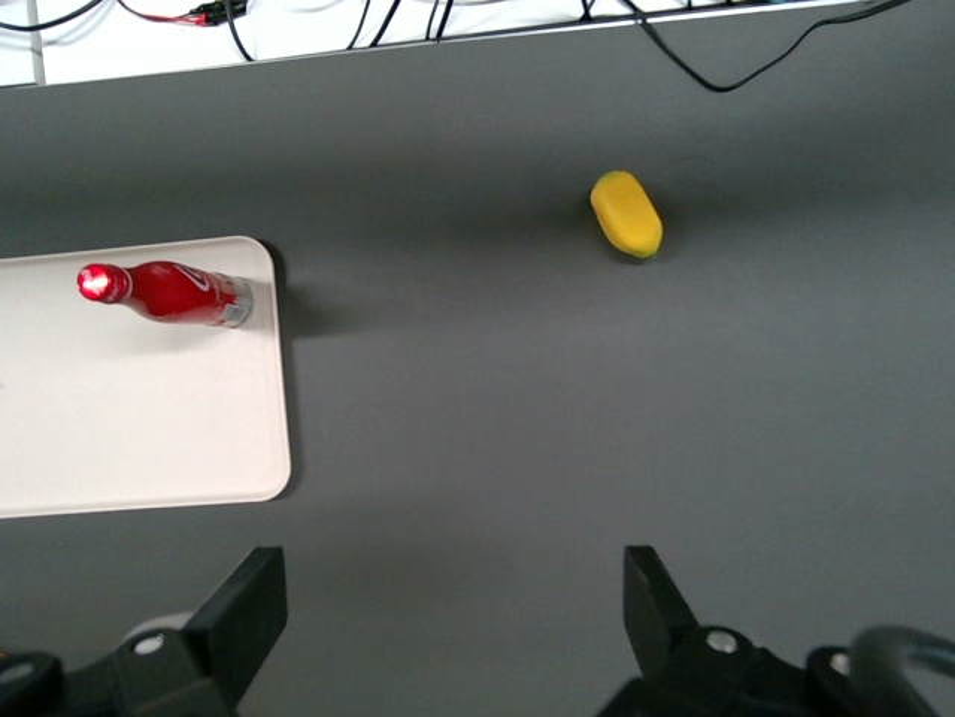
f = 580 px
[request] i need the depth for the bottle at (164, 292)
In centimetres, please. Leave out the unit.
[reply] 45.3
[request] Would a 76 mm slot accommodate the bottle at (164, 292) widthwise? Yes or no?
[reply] yes
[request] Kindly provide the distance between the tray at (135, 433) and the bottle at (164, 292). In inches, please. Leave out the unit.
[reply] 8.6
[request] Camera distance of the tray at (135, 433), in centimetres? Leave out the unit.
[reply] 59.1
